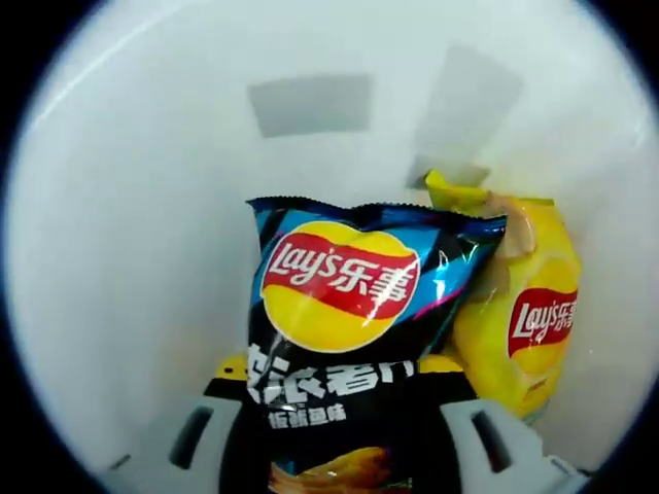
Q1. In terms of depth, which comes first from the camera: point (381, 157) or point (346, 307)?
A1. Point (346, 307).

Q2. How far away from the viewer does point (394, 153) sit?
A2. About 9.2 cm.

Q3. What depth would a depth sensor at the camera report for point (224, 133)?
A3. About 7.8 cm.

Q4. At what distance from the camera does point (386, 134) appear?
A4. About 8.3 cm.

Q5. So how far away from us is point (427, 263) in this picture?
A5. About 6.6 cm.

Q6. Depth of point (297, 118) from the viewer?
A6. About 7.7 cm.

